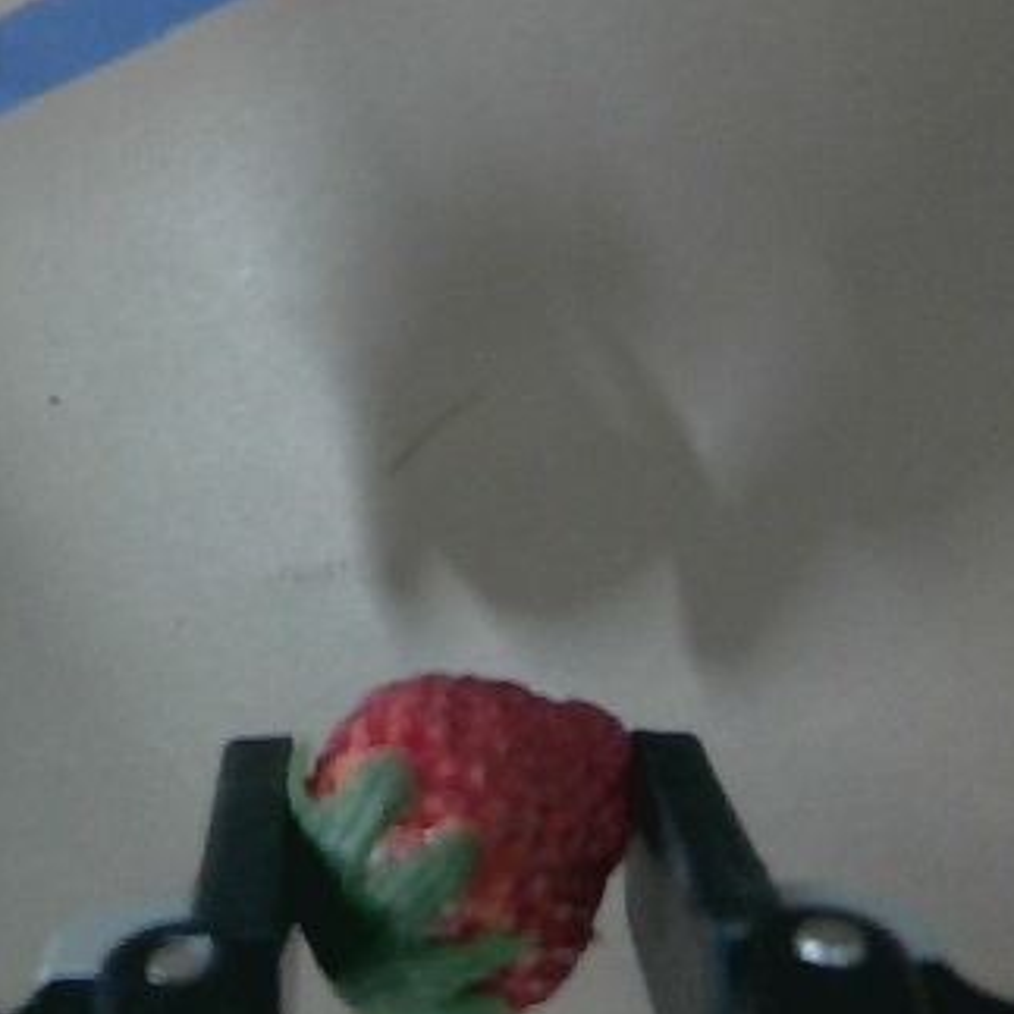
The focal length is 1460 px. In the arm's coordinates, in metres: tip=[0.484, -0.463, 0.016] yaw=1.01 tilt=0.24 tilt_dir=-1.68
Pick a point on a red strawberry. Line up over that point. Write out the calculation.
Red strawberry: pixel (466, 798)
Going straight down, the gripper lands at: (460, 823)
Error right in the picture ≈ 0.004 m
Error up in the picture ≈ 0.019 m
Picture right, in the arm's axes = (cos(yaw), sin(yaw)) = (cos(1.01), sin(1.01)) = (0.532, 0.847)
Picture up, in the arm's axes = (-sin(yaw), cos(yaw)) = (-0.847, 0.532)
Move = error right · picture right + error up · picture up = 0.004 · (0.532, 0.847) + 0.019 · (-0.847, 0.532) = (-0.014, 0.013) m
Goal = tip + move = (0.484, -0.463) + (-0.014, 0.013) = (0.470, -0.450) m
Length of the move = √((-0.014)² + 0.013²) = 0.019 m
Lined up to begin with (within 0.02 m)? 0.019 < 0.02, so yes
